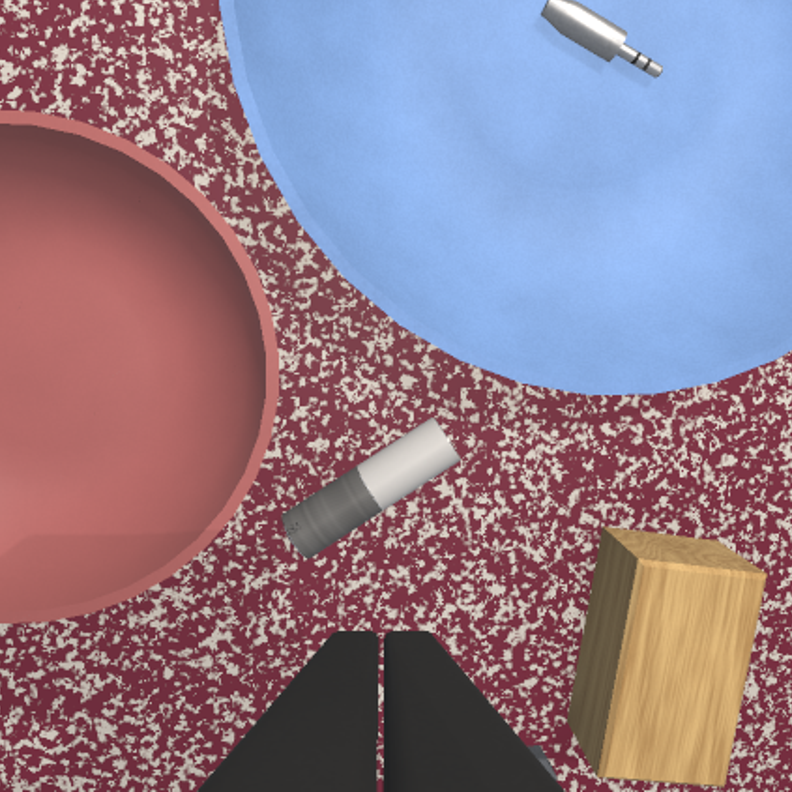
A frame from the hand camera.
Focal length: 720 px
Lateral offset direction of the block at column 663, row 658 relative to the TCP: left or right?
right
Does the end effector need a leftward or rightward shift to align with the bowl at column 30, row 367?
left
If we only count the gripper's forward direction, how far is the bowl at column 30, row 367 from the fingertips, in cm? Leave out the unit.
9.3
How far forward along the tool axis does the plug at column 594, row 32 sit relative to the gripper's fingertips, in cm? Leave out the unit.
10.1
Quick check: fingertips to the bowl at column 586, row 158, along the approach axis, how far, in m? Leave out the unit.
0.108
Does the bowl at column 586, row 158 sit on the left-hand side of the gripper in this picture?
No.
